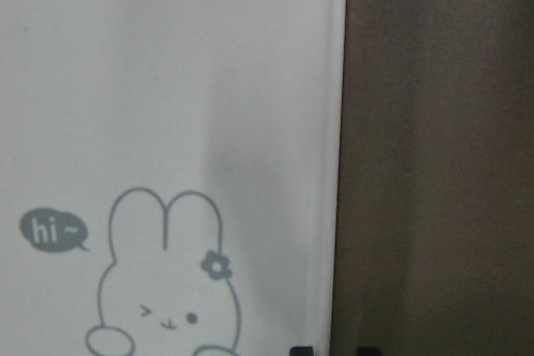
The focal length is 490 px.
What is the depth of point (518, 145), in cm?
14.0
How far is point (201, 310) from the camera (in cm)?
16.6
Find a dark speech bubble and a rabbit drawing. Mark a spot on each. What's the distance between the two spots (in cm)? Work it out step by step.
Dark speech bubble: at (53, 230), depth ≈ 17.8 cm
Rabbit drawing: at (166, 290), depth ≈ 16.9 cm
Gap across the image ≈ 4.6 cm
Depth gap = 17.8 - 16.9 = 0.9 cm
Distance = √(gap across the image² + depth gap²) = √(4.6² + 0.9²) = 4.7 cm
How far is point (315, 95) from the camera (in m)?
0.154
